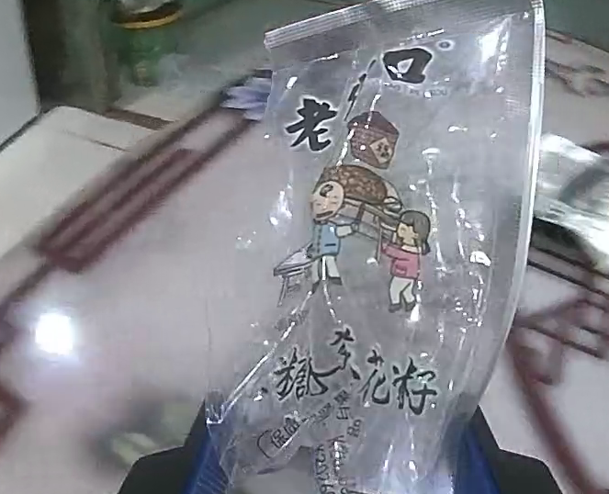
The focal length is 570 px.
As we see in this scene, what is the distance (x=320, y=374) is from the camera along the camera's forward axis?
4.21 inches

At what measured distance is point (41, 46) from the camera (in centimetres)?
176.1

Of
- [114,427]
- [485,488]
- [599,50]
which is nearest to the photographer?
[485,488]

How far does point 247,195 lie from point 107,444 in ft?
0.572

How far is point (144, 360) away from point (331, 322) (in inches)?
6.53

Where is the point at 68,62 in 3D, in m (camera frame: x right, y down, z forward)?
(-0.825, -0.643, 1.774)

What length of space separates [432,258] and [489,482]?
44 mm

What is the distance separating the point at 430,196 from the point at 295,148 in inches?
1.30

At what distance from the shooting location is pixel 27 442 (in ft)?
0.700

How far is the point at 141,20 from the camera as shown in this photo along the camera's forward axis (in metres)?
1.787

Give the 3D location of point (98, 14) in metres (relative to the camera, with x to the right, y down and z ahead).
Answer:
(-0.669, -0.751, 1.629)

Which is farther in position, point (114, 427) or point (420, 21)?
point (114, 427)

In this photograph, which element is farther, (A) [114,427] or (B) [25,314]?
(B) [25,314]

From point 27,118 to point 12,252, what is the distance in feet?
5.653

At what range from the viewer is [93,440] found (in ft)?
0.715

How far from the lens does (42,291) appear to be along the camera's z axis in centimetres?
27.5

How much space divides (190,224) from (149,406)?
119 mm

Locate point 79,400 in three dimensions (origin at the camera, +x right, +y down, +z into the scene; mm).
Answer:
(-101, 67, 231)

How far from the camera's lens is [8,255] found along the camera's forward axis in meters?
0.293

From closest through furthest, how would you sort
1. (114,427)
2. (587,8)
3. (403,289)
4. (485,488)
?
1. (485,488)
2. (403,289)
3. (114,427)
4. (587,8)

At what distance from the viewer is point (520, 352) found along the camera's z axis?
0.263 metres

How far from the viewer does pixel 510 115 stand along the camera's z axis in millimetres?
108

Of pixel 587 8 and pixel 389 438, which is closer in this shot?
pixel 389 438
